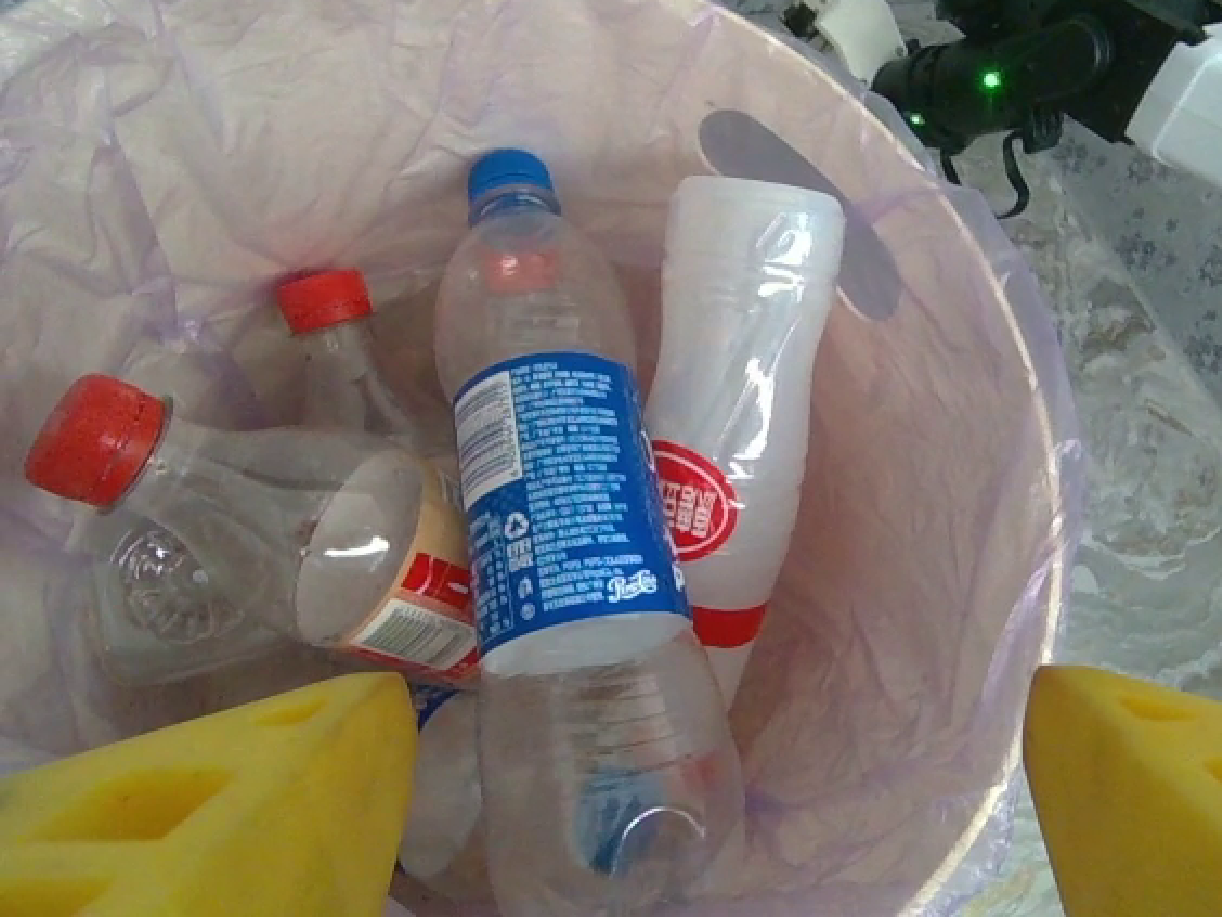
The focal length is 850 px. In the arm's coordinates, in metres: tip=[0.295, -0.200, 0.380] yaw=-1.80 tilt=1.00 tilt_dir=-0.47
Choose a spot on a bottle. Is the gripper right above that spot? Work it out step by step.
Bottle: pixel (609, 755)
Going straight down, the gripper lands at: (535, 797)
Offset right in the image ≈ 0.015 m
Offset up in the image ≈ 0.010 m
Image right, in the arm's axes = (cos(yaw), sin(yaw)) = (cos(-1.80), sin(-1.80)) = (-0.227, -0.974)
Image up, in the arm's axes = (-sin(yaw), cos(yaw)) = (0.974, -0.227)
Move = offset right * image right + offset up * image up = 0.015 * (-0.227, -0.974) + 0.010 * (0.974, -0.227) = (0.006, -0.017) m
New position = tip + move = (0.295, -0.200) + (0.006, -0.017) = (0.301, -0.217) m
Distance to move = sqrt(0.006^2 + (-0.017)^2) = 0.018 m
Lined up (within 0.02 m)? 0.018 < 0.02, so yes
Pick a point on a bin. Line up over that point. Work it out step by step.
Bin: pixel (243, 105)
Going straight down, the gripper lands at: (535, 797)
Offset right in the image ≈ -0.101 m
Offset up in the image ≈ 0.170 m
Image right, in the arm's axes = (cos(yaw), sin(yaw)) = (cos(-1.80), sin(-1.80)) = (-0.227, -0.974)
Image up, in the arm's axes = (-sin(yaw), cos(yaw)) = (0.974, -0.227)
Move = offset right * image right + offset up * image up = -0.101 * (-0.227, -0.974) + 0.170 * (0.974, -0.227) = (0.189, 0.060) m
New position = tip + move = (0.295, -0.200) + (0.189, 0.060) = (0.484, -0.140) m
Distance to move = sqrt(0.189^2 + 0.060^2) = 0.198 m
Lined up before the move (within 0.02 m)? 0.198 >= 0.02, so no
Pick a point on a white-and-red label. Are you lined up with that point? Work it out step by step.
White-and-red label: pixel (696, 493)
Going straight down, the gripper lands at: (535, 797)
Offset right in the image ≈ 0.041 m
Offset up in the image ≈ 0.084 m
Image right, in the arm's axes = (cos(yaw), sin(yaw)) = (cos(-1.80), sin(-1.80)) = (-0.227, -0.974)
Image up, in the arm's axes = (-sin(yaw), cos(yaw)) = (0.974, -0.227)
Move = offset right * image right + offset up * image up = 0.041 * (-0.227, -0.974) + 0.084 * (0.974, -0.227) = (0.073, -0.059) m
New position = tip + move = (0.295, -0.200) + (0.073, -0.059) = (0.368, -0.259) m
Distance to move = sqrt(0.073^2 + (-0.059)^2) = 0.094 m
Lined up (within 0.02 m)? 0.094 >= 0.02, so no
